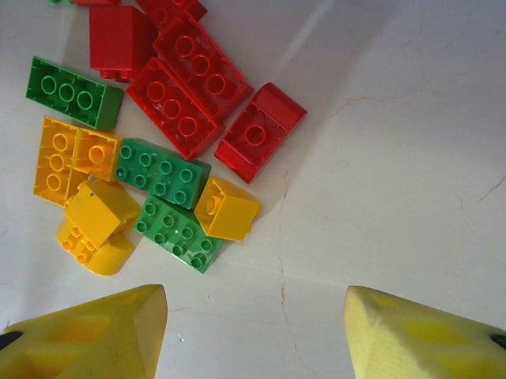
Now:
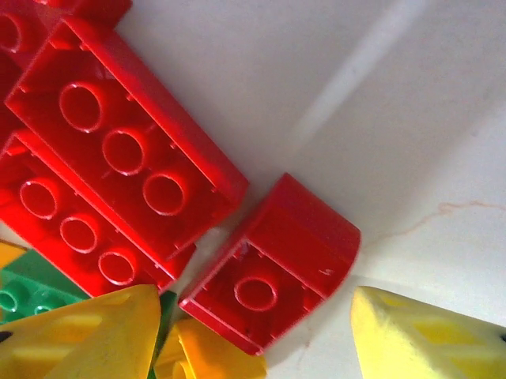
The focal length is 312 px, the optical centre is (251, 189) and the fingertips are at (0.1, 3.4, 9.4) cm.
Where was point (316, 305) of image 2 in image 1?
[284, 136]
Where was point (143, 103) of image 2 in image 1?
[211, 42]
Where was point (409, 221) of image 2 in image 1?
[333, 109]
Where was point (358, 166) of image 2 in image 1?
[305, 80]
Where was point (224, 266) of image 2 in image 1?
[240, 117]
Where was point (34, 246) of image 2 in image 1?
[148, 116]
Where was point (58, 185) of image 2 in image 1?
[167, 83]
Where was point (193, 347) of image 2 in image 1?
[220, 182]
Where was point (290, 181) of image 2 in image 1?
[272, 85]
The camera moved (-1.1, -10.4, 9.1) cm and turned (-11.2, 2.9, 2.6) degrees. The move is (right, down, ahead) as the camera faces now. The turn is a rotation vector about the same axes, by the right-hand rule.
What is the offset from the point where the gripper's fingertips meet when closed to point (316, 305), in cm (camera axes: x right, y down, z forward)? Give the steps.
In image 1: (284, 136)
Lens distortion: small
With the camera's turn undone = (284, 136) rotated by (11.2, -2.9, -2.6) degrees = (265, 69)
Disparity in y = 69 − 305 = -236 px
Pixels from centre = 69 − 189 = -120 px
Depth = (focal length × move down − pixels from centre × move ahead) / disparity = (312 × (-10.4) − (-120) × 9.1) / (-236) = (-3244.8 − (-1092)) / (-236) = -2152.8 / (-236) = 9.1 cm
Right of the camera = (x − centre x) × depth / focal length = (316 − 251) × 9.1 / 312 = 1.9 cm
Down from the camera = (y − centre y) × depth / focal length = (305 − 189) × 9.1 / 312 = 3.4 cm
Offset = (right, down, depth) − fingertips = (1.9, 3.4, 9.1) − (0.1, 3.4, 9.4) = (1.8, 0.0, -0.3) cm
Between the fingers? yes
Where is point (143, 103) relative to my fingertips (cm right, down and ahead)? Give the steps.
In image 1: (211, 42)
Lens distortion: small
With the camera's turn undone = (211, 42) rotated by (11.2, -2.9, -2.6) degrees = (180, -40)
Disparity in y = -40 − 103 = -143 px
Pixels from centre = -40 − 189 = -229 px
Depth = (focal length × move down − pixels from centre × move ahead) / disparity = (312 × (-10.4) − (-229) × 9.1) / (-143) = (-3244.8 − (-2083.9)) / (-143) = -1160.9 / (-143) = 8.1 cm
Right of the camera = (x − centre x) × depth / focal length = (143 − 251) × 8.1 / 312 = -2.8 cm
Down from the camera = (y − centre y) × depth / focal length = (103 − 189) × 8.1 / 312 = -2.2 cm
Offset = (right, down, depth) − fingertips = (-2.8, -2.2, 8.1) − (0.1, 3.4, 9.4) = (-2.9, -5.6, -1.3) cm
Between the fingers? no
